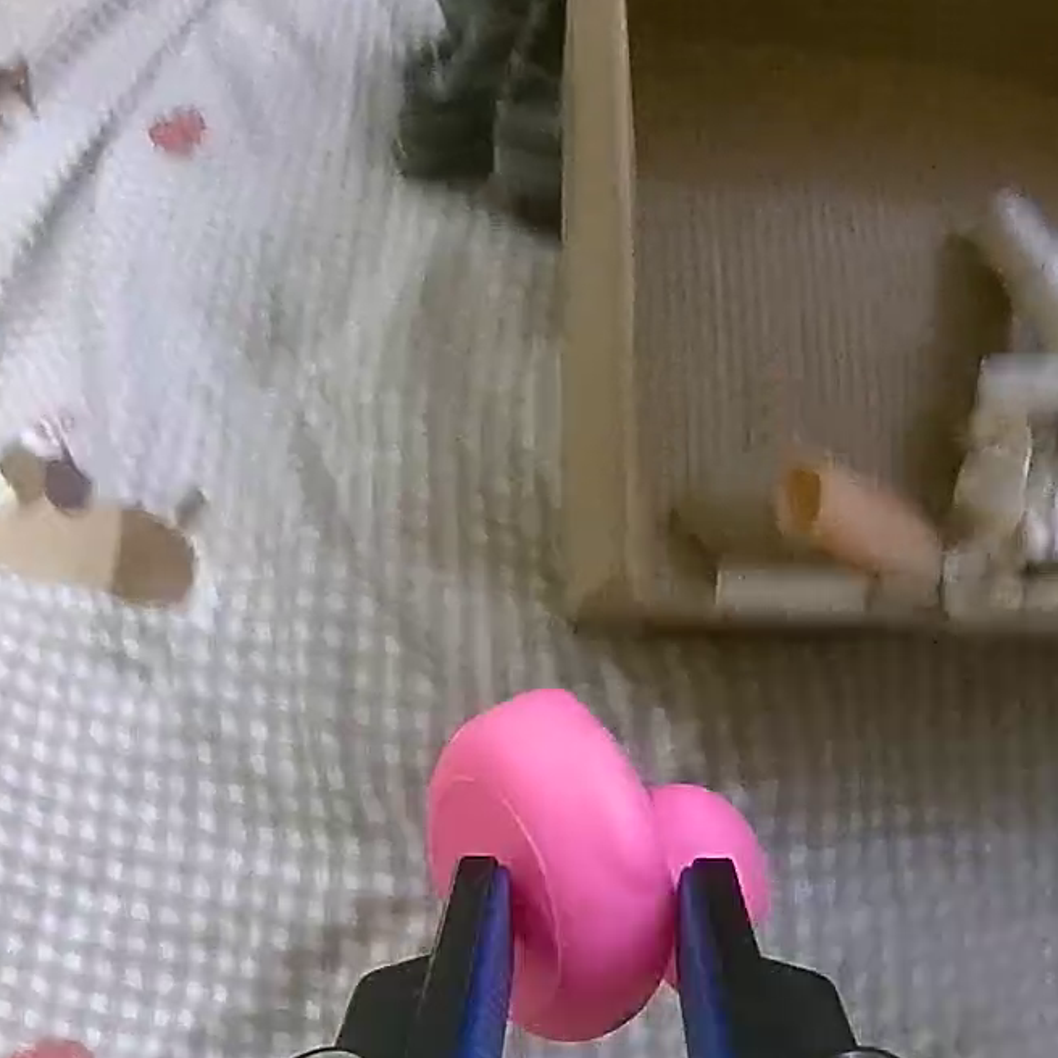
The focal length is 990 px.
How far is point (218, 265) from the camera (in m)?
0.27
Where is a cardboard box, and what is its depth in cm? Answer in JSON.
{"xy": [841, 18], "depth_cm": 24.3}
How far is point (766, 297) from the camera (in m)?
0.25
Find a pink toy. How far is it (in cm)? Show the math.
Location: (536, 791)
Edges: (500, 706), (663, 978)
Size in pixels = √((663 − 500)² + (978 − 706)²) = 317 px
True size ≈ 4.1 cm
Depth = focal length × true size ÷ size in pixels = 990 × 4.1 ÷ 317 = 12.8 cm
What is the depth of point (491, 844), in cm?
12.5
